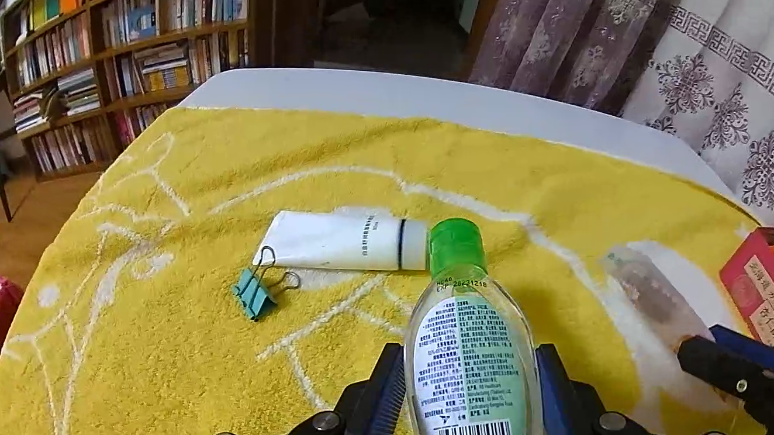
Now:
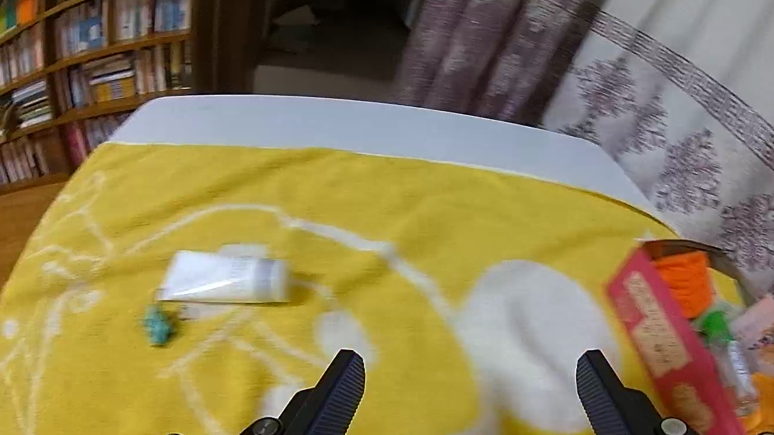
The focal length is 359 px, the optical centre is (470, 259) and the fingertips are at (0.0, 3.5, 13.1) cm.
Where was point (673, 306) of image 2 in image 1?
out of view
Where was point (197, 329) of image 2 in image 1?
[307, 299]
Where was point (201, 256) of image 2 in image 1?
[311, 217]
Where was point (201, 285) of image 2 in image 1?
[316, 248]
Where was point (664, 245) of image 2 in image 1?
[773, 233]
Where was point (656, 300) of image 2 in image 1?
[773, 285]
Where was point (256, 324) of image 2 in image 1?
[388, 295]
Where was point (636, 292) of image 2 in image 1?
[754, 276]
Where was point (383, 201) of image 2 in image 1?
[508, 174]
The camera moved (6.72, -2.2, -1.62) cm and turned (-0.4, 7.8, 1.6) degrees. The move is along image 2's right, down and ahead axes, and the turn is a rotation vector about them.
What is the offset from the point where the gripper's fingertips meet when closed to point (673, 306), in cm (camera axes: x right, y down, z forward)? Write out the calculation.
Same point in image 1: out of view, so can't triangulate
Estimated depth ≈ 24.8 cm
Right of the camera ≈ 15.9 cm
Down from the camera ≈ 3.7 cm
From the fingertips = (right, down, depth) - fingertips = (15.9, 3.7, 24.8) - (0.0, 3.5, 13.1) = (15.9, 0.2, 11.7) cm
Between the fingers? no
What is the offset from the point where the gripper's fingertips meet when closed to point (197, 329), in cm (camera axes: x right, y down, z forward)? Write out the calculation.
Same point in image 1: (307, 299)
Lens distortion: too large to triangulate
Estimated depth ≈ 17.6 cm
Right of the camera ≈ -17.3 cm
Down from the camera ≈ 4.4 cm
From the fingertips = (right, down, depth) - fingertips = (-17.3, 4.4, 17.6) - (0.0, 3.5, 13.1) = (-17.3, 0.9, 4.5) cm
Between the fingers? no
